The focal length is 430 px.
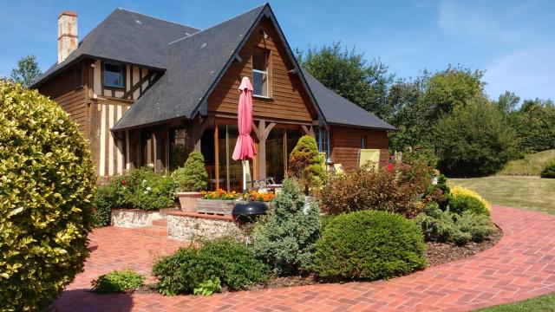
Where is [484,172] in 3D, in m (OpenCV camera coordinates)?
(13.27, 1.03, 27.38)

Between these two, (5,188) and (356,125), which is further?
(356,125)

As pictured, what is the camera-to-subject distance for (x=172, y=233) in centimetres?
1012

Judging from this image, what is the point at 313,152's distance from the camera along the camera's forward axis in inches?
555

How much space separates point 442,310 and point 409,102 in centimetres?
3213

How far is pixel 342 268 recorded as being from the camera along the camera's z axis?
593 centimetres

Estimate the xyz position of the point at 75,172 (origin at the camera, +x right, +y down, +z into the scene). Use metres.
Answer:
(-1.83, 0.14, 3.85)

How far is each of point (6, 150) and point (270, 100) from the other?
11.8 meters

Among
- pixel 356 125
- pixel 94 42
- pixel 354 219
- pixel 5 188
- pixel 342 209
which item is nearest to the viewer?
pixel 5 188

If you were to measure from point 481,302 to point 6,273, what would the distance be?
4730 millimetres

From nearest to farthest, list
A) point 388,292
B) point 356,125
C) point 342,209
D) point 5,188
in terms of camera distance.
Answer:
point 5,188, point 388,292, point 342,209, point 356,125

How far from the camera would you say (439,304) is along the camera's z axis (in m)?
4.80

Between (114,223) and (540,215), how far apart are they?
39.2 feet

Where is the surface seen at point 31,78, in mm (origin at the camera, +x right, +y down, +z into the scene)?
(-27025, -8532, 46906)

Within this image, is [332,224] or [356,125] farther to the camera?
[356,125]

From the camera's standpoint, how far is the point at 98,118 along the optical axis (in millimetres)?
15062

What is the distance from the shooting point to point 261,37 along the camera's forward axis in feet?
48.3

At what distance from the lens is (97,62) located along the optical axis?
15.0m

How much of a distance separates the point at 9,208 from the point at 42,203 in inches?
9.7

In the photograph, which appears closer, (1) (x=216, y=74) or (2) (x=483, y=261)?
(2) (x=483, y=261)

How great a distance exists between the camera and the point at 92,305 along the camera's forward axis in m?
5.27

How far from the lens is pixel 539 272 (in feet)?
19.8

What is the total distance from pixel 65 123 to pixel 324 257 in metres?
3.86
